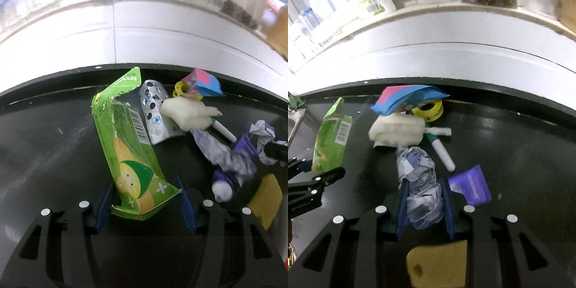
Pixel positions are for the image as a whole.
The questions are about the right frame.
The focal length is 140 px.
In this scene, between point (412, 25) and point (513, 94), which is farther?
point (513, 94)

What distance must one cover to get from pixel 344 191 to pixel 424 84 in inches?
9.76

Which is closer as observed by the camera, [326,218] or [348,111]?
[326,218]

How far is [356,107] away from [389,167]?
0.665 ft

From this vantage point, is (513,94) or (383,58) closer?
(513,94)

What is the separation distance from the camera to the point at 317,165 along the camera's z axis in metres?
0.150

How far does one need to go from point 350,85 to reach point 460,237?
0.393 meters

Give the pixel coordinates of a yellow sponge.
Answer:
(438, 267)

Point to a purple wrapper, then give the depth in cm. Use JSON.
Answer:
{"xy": [473, 186], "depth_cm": 18.0}

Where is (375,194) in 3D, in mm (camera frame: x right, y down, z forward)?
(-92, 82, 207)

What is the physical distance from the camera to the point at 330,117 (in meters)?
0.169

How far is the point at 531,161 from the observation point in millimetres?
180

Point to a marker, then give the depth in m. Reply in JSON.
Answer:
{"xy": [443, 153], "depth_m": 0.205}

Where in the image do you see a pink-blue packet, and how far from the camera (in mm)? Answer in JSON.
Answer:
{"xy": [405, 97], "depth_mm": 174}

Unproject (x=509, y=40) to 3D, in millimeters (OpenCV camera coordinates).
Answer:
(100, -132, 123)

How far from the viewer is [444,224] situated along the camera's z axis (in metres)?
0.170

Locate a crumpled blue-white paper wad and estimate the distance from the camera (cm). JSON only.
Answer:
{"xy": [422, 186], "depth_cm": 11.3}

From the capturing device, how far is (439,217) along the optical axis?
101mm

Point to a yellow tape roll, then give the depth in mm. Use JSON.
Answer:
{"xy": [432, 110], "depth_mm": 231}

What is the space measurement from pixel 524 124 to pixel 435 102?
16.2 centimetres

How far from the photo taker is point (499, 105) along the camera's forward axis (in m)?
0.218

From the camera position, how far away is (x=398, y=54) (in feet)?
0.679

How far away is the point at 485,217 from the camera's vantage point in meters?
0.069
